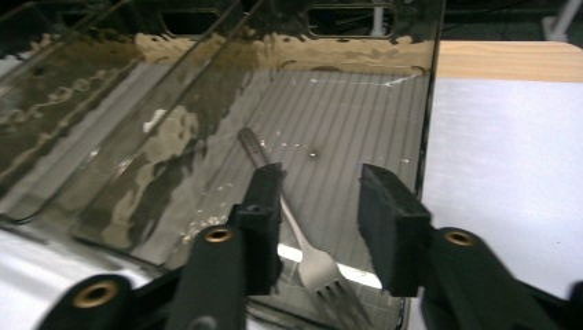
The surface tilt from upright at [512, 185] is 90 degrees.
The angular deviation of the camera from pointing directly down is 39 degrees.
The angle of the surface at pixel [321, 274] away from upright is 88 degrees.
